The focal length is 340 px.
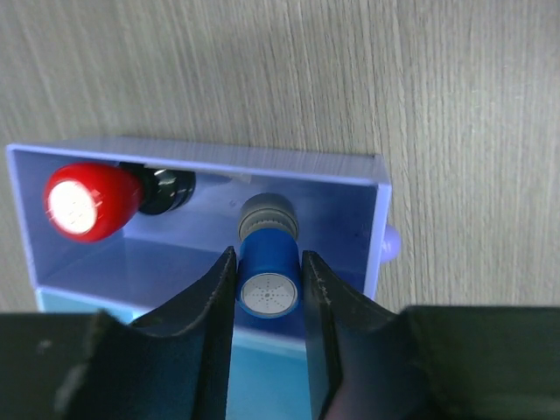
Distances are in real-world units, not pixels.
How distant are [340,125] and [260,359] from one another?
0.538 feet

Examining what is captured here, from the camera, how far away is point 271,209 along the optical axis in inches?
6.71

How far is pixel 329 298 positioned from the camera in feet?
0.296

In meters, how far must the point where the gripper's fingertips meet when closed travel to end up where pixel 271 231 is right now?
0.011

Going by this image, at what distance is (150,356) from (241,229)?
0.125m

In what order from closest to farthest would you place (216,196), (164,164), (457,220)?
(164,164) < (457,220) < (216,196)

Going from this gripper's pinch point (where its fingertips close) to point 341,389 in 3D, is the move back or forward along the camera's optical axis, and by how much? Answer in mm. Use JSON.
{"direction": "back", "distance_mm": 84}

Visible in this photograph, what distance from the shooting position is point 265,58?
0.182 meters

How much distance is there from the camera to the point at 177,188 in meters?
0.195

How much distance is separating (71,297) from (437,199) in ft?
0.655

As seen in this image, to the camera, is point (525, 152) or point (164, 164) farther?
point (525, 152)

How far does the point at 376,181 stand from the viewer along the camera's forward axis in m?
0.118

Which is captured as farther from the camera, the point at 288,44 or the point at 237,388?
the point at 237,388

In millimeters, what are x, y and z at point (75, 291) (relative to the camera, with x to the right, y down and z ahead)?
(-105, 41, 174)

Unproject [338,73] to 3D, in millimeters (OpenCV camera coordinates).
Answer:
(30, -71, 176)

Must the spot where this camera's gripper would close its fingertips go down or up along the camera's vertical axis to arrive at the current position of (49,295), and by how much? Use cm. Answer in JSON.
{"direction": "down", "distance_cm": 2.6}

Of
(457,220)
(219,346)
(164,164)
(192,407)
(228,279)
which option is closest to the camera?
(192,407)

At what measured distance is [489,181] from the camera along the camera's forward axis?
0.176 metres

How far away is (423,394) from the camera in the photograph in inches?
1.46

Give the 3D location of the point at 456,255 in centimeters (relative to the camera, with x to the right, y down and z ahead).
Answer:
(9.9, 2.5, 19.3)

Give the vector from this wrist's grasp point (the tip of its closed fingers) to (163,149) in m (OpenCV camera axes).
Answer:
(-0.055, -0.049, 0.020)

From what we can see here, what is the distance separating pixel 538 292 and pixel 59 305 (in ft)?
0.867

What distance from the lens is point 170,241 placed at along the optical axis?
231 millimetres

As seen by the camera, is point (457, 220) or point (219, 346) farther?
point (457, 220)

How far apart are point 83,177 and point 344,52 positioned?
0.444 ft

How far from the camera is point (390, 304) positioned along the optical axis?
21.4 cm

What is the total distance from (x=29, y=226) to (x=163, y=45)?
0.118 m
